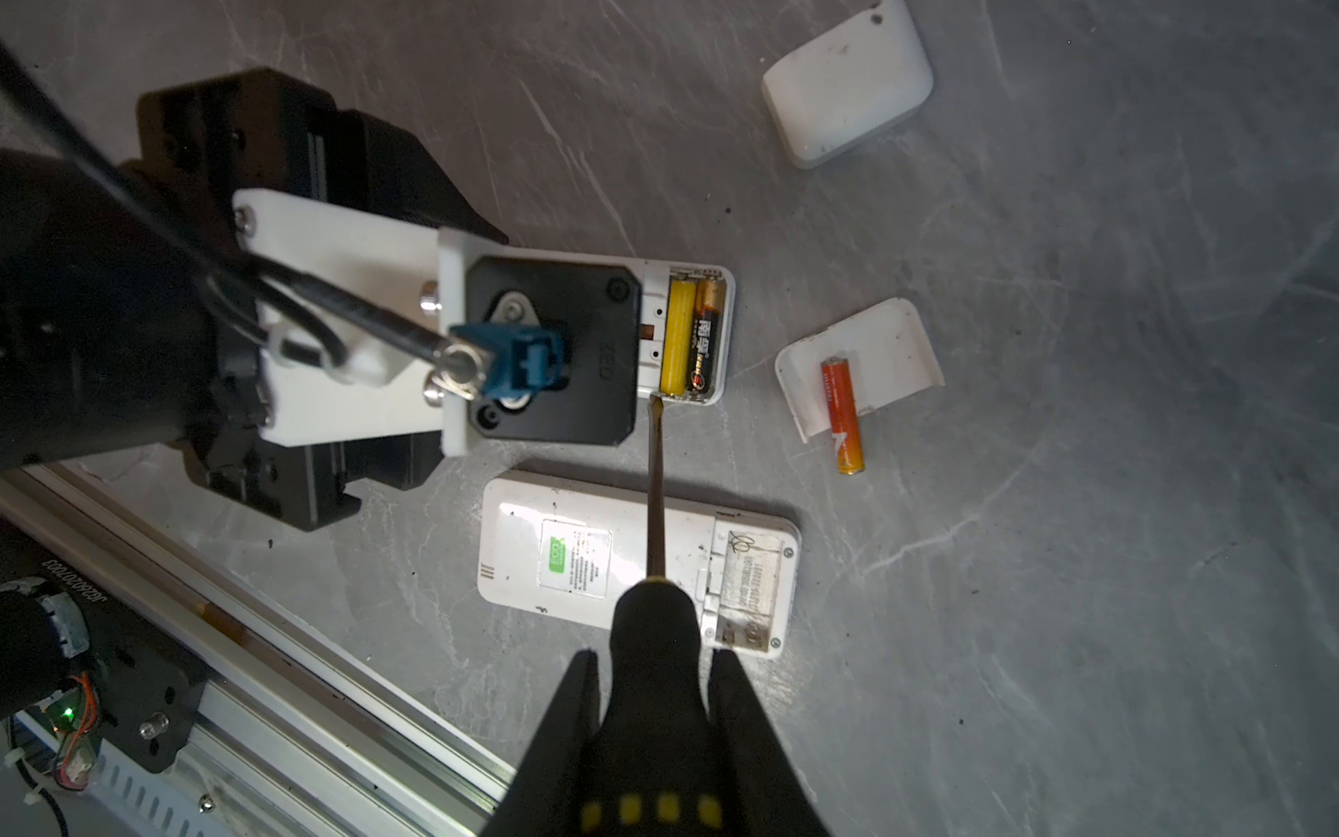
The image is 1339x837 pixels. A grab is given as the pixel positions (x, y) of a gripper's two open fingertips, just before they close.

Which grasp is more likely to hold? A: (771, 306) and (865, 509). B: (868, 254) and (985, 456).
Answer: A

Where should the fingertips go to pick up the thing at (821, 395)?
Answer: [[763, 416], [948, 316]]

